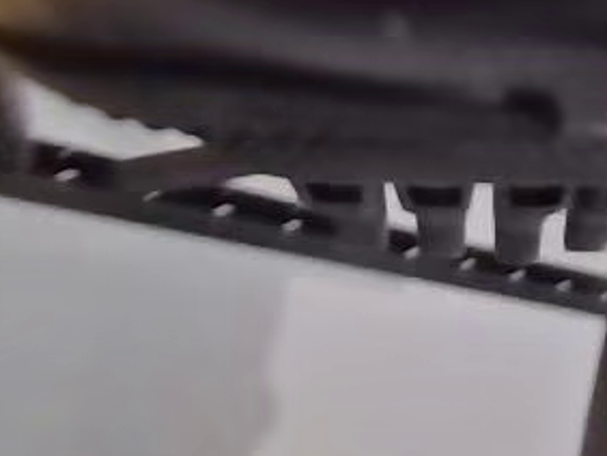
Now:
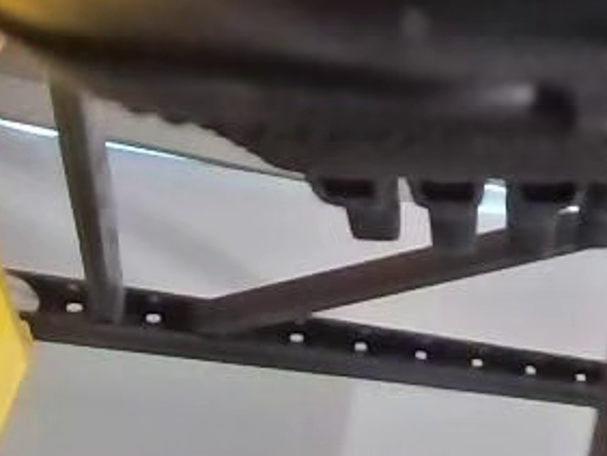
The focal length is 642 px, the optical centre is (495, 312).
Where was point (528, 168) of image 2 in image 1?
on the gripper
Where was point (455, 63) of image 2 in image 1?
on the gripper
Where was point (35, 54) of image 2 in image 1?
on the gripper
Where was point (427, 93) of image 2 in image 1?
on the gripper
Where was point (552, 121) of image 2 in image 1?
on the gripper
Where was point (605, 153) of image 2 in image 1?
on the gripper
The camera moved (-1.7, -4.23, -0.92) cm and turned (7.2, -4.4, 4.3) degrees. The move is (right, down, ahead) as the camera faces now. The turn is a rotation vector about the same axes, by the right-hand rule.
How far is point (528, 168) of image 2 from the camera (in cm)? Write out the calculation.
Match in image 1: it moves with the camera, so can't triangulate
Depth by eye ≈ 6.8 cm
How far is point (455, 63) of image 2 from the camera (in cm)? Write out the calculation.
Match in image 1: it moves with the camera, so can't triangulate
Depth by eye ≈ 4.9 cm
